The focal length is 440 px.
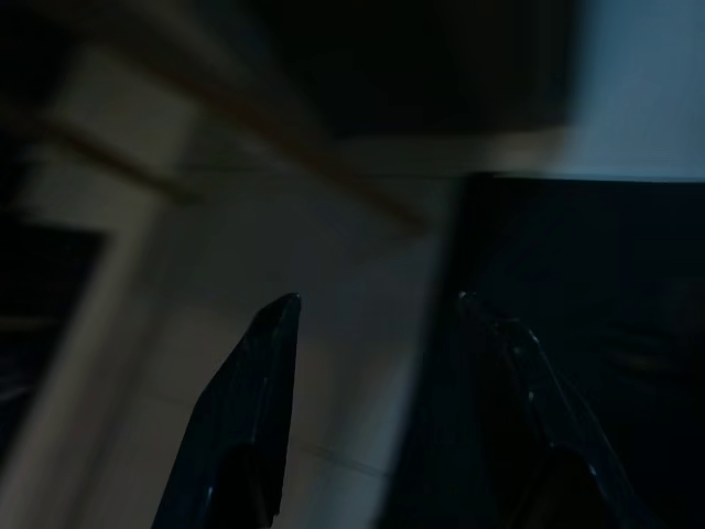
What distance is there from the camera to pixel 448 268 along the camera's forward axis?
84.9 cm

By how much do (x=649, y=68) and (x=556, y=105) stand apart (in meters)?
0.211

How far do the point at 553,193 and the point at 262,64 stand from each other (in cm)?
61.5

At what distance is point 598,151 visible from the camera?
82.4 centimetres

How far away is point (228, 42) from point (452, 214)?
53.5 cm

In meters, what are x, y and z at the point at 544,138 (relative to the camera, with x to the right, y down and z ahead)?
(0.384, -0.253, 0.874)

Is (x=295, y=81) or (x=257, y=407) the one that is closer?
(x=257, y=407)

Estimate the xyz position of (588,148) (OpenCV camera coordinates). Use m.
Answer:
(0.451, -0.223, 0.833)

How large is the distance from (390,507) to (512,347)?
785 millimetres

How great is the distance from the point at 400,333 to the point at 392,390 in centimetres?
10.7

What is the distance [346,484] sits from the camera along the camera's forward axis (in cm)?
79.6

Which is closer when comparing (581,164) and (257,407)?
(257,407)

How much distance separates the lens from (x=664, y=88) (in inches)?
32.27

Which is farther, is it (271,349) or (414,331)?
(414,331)

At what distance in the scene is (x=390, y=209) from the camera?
2.539 ft

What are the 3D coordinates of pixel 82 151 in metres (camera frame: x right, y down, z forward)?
(-0.547, -0.230, 0.882)

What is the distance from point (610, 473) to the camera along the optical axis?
0.200 feet

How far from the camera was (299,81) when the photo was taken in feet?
2.929

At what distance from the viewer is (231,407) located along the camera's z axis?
7.2 centimetres

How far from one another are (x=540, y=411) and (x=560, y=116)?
2.964 ft

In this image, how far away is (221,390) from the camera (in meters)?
0.075
